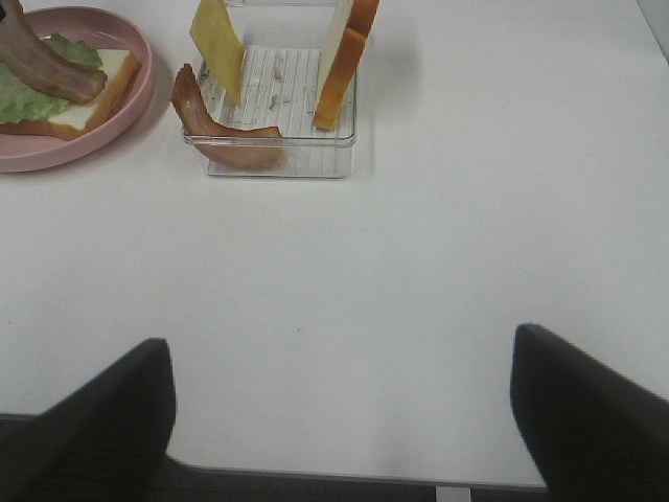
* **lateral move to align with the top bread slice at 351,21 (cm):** 1.9 right
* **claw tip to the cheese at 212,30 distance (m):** 0.405
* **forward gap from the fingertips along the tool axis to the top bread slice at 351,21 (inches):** 11.9
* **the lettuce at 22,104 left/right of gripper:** left
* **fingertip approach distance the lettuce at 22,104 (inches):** 14.0
